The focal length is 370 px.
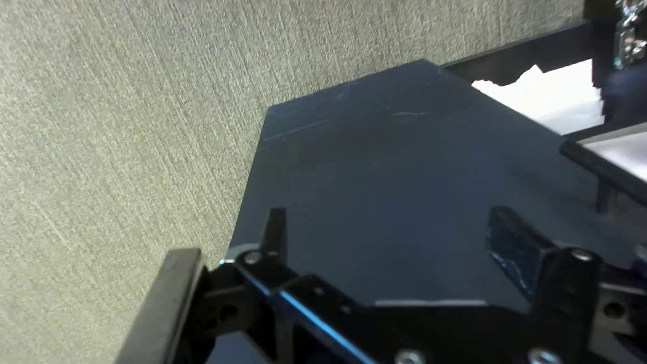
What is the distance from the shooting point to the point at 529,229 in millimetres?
136

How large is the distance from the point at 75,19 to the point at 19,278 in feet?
2.445

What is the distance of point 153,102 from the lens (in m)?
0.820

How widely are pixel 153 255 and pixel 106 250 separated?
122 mm

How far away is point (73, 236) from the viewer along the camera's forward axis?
97.5 cm

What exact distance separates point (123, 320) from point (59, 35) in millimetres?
802

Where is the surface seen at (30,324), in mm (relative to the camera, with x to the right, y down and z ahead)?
(-874, 426, 1108)

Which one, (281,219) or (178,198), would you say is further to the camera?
(178,198)

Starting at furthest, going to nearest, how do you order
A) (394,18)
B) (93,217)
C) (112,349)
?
(112,349)
(93,217)
(394,18)

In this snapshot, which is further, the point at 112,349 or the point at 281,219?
the point at 112,349

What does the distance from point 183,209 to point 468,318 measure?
0.943m

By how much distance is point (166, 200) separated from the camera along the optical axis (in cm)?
93.6

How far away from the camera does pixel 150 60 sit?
2.551 feet

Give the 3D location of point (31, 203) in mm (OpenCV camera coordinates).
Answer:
(-731, 53, 928)

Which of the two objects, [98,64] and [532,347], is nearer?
[532,347]

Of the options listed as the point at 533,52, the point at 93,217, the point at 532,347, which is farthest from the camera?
the point at 93,217

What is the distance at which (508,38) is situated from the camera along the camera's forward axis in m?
0.766

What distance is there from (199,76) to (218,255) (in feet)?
1.577

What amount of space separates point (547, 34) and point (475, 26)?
0.460 feet

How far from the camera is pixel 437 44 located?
77.3 cm

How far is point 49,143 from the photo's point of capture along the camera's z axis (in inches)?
33.78

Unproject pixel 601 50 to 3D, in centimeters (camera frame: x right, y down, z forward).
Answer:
(45.7, -21.6, 60.9)

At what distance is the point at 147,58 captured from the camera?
2.543 ft
